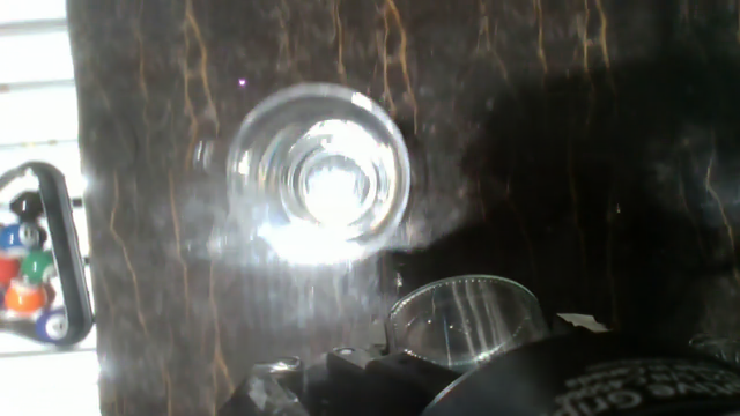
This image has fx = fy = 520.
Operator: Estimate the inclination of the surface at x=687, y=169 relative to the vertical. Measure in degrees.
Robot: Roughly 90 deg.
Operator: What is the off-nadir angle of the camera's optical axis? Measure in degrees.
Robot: Roughly 1 deg.
